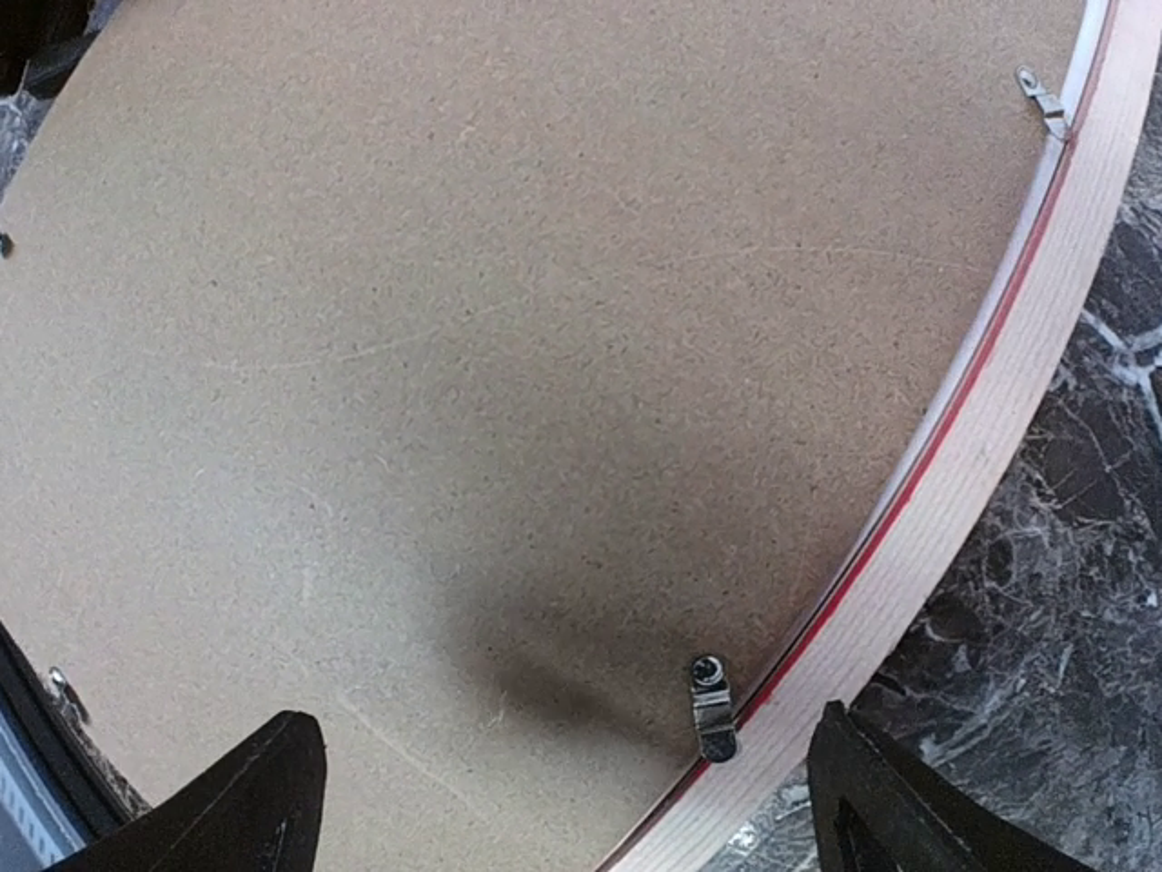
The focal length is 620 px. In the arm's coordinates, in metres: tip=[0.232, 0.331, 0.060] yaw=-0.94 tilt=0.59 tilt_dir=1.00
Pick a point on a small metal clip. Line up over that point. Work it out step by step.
Small metal clip: at (712, 700)
Where the gripper would land: (603, 695)
Error right in the image ≈ 0.023 m
Error up in the image ≈ -0.001 m
Image right, in the arm's axes = (cos(yaw), sin(yaw)) = (cos(-0.94), sin(-0.94)) = (0.590, -0.808)
Image up, in the arm's axes = (-sin(yaw), cos(yaw)) = (0.808, 0.590)
Move = error right × image right + error up × image up = 0.023 × (0.590, -0.808) + (-0.001) × (0.808, 0.590) = (0.013, -0.019) m
New position = tip + move = (0.232, 0.331) + (0.013, -0.019) = (0.245, 0.312) m
Length of the move = √(0.013² + (-0.019)²) = 0.023 m
Lined up before the move (within 0.02 m)? 0.023 ≥ 0.02, so no
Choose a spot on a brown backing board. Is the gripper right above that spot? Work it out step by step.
Brown backing board: at (474, 362)
Where the gripper would land: (603, 695)
Error right in the image ≈ -0.028 m
Error up in the image ≈ 0.072 m
Image right, in the arm's axes = (cos(yaw), sin(yaw)) = (cos(-0.94), sin(-0.94)) = (0.590, -0.808)
Image up, in the arm's axes = (-sin(yaw), cos(yaw)) = (0.808, 0.590)
Move = error right × image right + error up × image up = -0.028 × (0.590, -0.808) + 0.072 × (0.808, 0.590) = (0.042, 0.065) m
New position = tip + move = (0.232, 0.331) + (0.042, 0.065) = (0.274, 0.396) m
Length of the move = √(0.042² + 0.065²) = 0.077 m
Lined up (within 0.02 m)? 0.077 ≥ 0.02, so no
